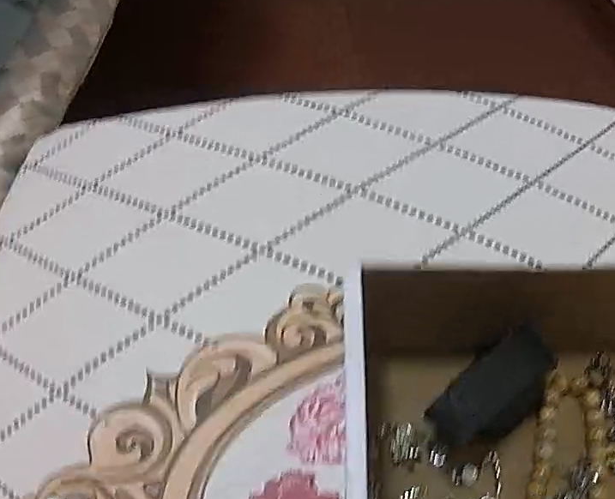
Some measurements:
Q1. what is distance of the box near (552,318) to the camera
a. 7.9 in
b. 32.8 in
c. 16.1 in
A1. a. 7.9 in

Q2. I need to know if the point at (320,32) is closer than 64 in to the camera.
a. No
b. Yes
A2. b. Yes

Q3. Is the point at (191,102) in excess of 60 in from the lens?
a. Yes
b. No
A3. b. No

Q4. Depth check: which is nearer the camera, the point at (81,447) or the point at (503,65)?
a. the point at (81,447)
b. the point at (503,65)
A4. a. the point at (81,447)

